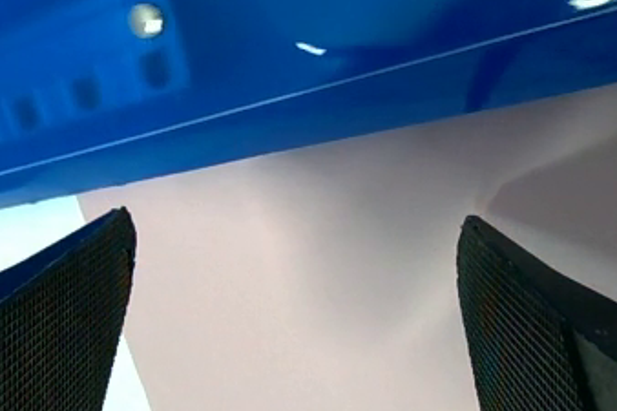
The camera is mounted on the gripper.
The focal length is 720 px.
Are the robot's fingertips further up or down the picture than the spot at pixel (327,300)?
Up.
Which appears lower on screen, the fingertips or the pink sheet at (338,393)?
The pink sheet at (338,393).
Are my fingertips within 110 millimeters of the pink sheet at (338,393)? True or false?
True.
